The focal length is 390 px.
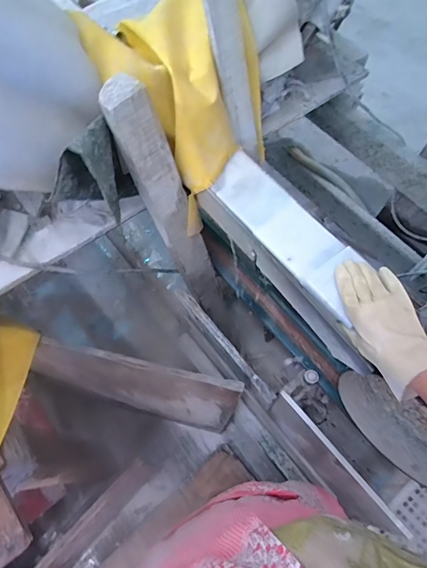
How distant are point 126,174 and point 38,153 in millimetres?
169

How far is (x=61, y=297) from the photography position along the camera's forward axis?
55.45 inches

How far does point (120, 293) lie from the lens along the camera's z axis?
1446 mm

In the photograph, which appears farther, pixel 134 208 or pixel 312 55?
pixel 312 55

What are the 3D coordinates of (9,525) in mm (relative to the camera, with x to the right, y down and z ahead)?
(-244, 289, 441)

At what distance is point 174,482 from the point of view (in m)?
1.153

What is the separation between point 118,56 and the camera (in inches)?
22.88

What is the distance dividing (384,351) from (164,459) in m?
0.882

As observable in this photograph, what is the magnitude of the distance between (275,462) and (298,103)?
90.3 cm

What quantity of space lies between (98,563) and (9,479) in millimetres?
724

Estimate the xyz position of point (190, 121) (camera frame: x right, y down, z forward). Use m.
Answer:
(-0.038, -0.265, 0.642)

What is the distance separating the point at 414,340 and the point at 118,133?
0.494 meters

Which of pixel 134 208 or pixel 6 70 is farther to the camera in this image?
pixel 134 208

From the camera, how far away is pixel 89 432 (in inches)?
47.53

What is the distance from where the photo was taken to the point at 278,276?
0.655 metres

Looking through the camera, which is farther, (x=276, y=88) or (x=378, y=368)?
(x=276, y=88)

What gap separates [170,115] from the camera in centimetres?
63.3

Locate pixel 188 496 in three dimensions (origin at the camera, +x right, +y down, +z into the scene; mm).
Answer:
(-73, 634, 1123)

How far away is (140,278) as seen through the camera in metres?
1.253

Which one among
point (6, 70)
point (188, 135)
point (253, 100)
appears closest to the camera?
point (6, 70)

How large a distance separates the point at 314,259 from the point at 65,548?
2.467 ft

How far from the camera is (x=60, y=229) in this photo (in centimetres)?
71.7

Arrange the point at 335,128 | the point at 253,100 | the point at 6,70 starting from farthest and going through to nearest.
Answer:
the point at 335,128
the point at 253,100
the point at 6,70
